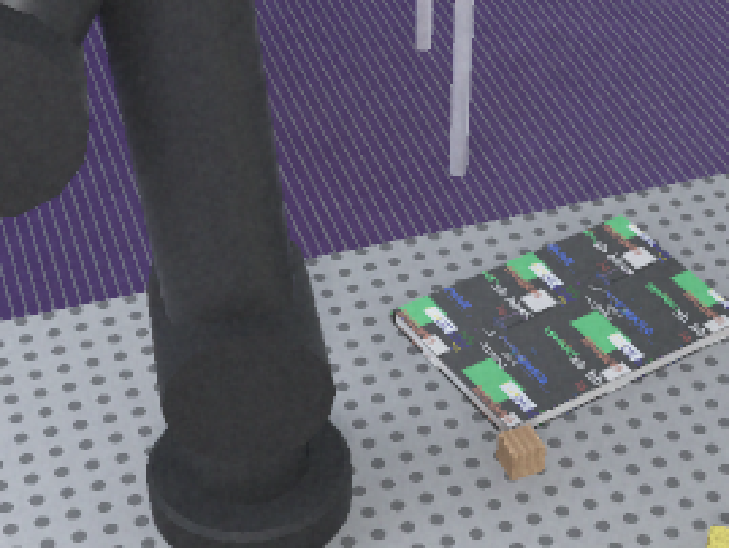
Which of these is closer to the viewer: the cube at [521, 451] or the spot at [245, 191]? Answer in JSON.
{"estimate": "spot at [245, 191]"}
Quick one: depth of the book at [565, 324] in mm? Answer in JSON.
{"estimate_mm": 1095}
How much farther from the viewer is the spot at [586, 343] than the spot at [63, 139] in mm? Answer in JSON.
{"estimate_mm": 380}
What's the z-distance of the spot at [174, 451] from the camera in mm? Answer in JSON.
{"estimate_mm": 972}
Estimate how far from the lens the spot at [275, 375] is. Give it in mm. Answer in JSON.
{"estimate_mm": 856}
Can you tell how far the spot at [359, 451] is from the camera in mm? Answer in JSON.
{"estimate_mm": 1019}
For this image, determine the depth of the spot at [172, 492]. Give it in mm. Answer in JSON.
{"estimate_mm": 946}
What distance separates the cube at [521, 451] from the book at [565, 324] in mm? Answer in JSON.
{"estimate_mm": 139}
